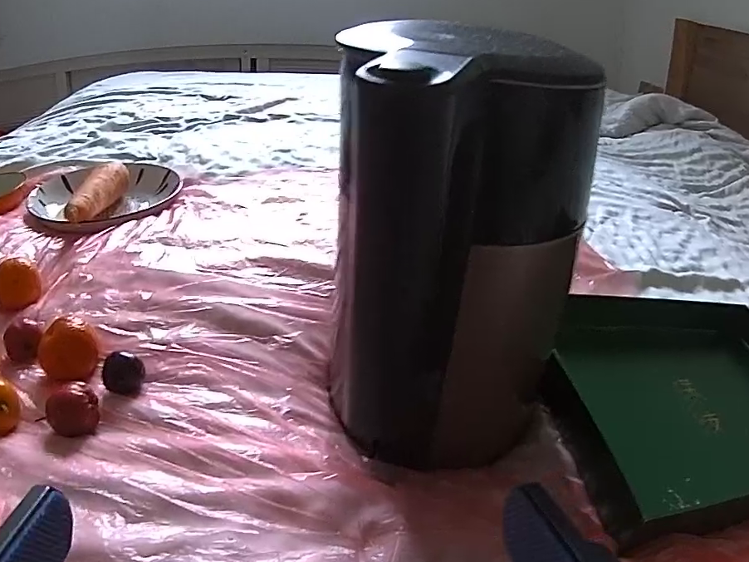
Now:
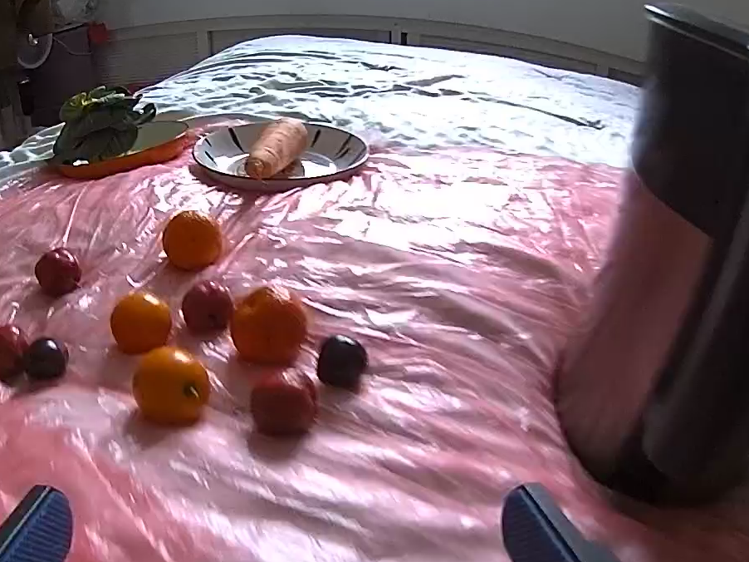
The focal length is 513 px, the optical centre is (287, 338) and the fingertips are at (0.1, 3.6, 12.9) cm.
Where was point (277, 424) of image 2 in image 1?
[67, 427]
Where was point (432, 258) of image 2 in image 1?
[214, 276]
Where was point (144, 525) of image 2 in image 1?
out of view
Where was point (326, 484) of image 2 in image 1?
[100, 468]
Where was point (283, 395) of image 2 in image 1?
[66, 402]
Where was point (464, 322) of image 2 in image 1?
[237, 328]
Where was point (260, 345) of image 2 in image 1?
[57, 366]
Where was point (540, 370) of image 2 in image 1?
[310, 362]
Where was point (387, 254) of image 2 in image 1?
[173, 278]
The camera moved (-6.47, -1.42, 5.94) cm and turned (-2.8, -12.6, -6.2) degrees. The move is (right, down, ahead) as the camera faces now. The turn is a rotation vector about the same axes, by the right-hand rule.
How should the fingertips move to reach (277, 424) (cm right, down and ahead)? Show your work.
In image 1: (67, 427)
Lens distortion: too large to triangulate
Depth by eye ~ 24.0 cm
Right of the camera = (x - centre x) * depth / focal length = (277 - 287) * 24.0 / 513 = -0.5 cm
Down from the camera = (y - centre y) * depth / focal length = (424 - 338) * 24.0 / 513 = 4.0 cm
From the fingertips = (right, down, depth) - fingertips = (-0.5, 4.0, 24.0) - (0.1, 3.6, 12.9) = (-0.6, 0.4, 11.1) cm
Between the fingers? no
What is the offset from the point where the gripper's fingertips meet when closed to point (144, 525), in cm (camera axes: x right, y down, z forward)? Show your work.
In image 1: out of view, so can't triangulate
Depth by eye ~ 19.0 cm
Right of the camera ~ -5.7 cm
Down from the camera ~ 7.4 cm
From the fingertips = (right, down, depth) - fingertips = (-5.7, 7.4, 19.0) - (0.1, 3.6, 12.9) = (-5.8, 3.8, 6.1) cm
Between the fingers? no
